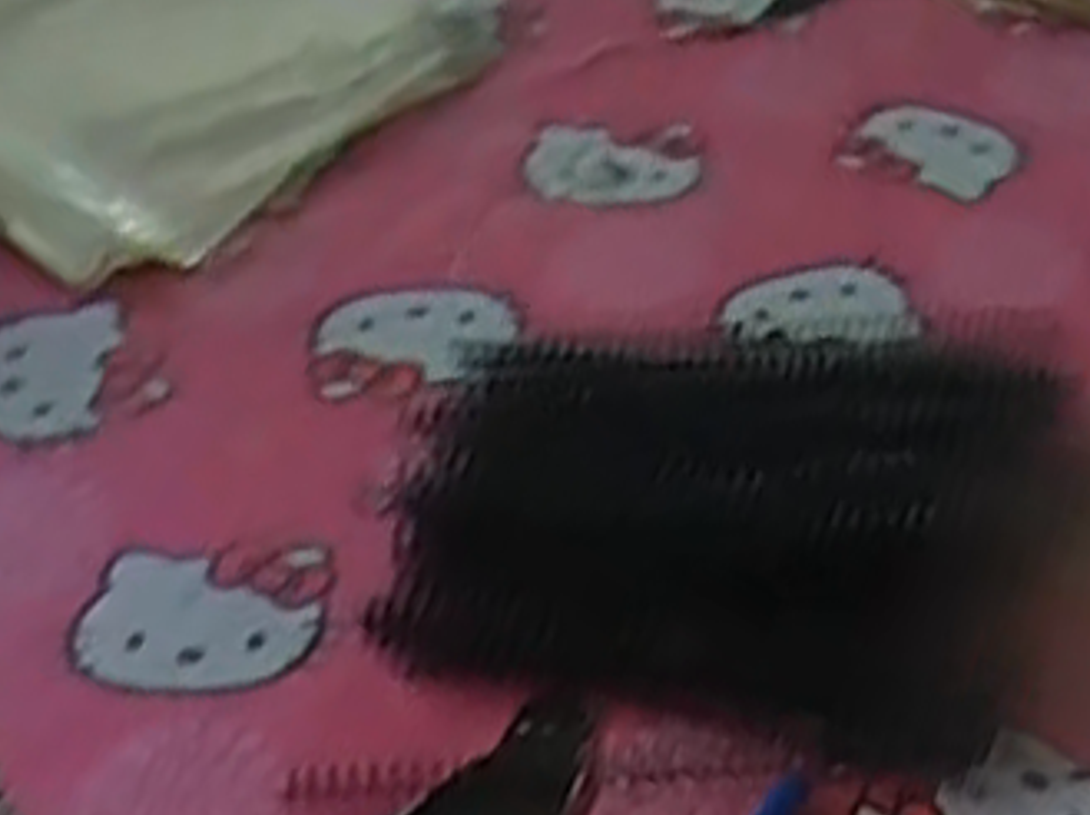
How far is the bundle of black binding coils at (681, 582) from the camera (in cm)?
65.7
